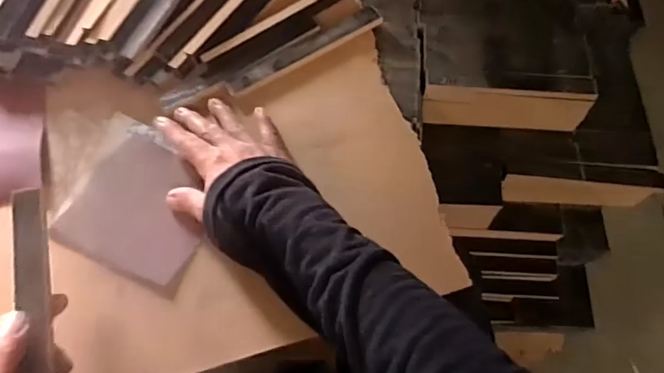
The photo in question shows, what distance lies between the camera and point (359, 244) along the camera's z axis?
0.36 metres

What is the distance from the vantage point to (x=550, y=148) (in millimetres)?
552

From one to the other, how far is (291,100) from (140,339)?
0.24 meters

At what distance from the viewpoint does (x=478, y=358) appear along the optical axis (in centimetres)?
29.7

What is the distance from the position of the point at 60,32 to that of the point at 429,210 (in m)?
0.38

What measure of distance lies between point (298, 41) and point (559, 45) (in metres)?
0.28

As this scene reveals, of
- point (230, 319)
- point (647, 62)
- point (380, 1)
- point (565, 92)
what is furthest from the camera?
point (647, 62)

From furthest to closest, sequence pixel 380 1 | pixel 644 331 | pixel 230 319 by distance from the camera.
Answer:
pixel 644 331 > pixel 380 1 > pixel 230 319

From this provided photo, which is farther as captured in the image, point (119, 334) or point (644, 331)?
point (644, 331)

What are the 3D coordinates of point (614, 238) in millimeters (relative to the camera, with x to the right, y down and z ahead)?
(657, 123, 1115)

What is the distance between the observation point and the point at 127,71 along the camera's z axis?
49.1 centimetres

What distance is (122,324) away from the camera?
1.395ft

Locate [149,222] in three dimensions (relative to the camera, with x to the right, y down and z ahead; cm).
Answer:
(-15.3, 3.0, 44.7)

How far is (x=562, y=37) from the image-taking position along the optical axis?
1.648 feet

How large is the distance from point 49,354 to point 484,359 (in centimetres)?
29.1

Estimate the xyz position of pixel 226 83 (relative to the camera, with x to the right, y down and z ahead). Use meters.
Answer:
(-0.101, -0.099, 0.491)

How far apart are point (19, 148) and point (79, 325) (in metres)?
0.18

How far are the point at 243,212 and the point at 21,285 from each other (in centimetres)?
16.1

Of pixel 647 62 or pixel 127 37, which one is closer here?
pixel 127 37

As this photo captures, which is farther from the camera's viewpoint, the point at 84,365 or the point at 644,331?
the point at 644,331

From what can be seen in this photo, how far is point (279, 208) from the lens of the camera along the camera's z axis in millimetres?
383

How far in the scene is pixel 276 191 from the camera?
390 mm

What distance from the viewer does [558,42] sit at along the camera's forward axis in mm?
507
